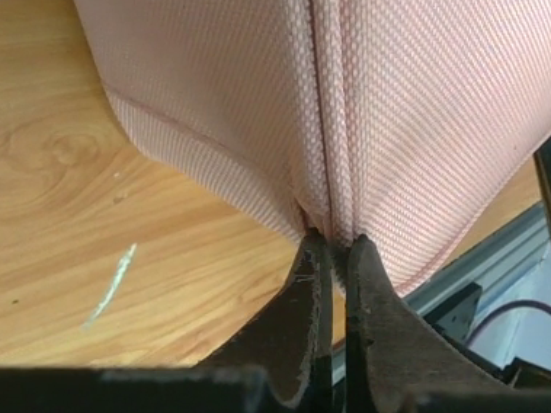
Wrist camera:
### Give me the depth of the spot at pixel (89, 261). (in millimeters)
~217mm.

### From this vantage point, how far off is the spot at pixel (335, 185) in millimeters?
~122mm.

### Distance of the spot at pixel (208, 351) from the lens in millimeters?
~290mm.

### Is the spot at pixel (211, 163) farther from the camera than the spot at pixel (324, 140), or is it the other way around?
The spot at pixel (211, 163).

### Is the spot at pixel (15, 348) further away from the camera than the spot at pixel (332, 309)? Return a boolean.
True

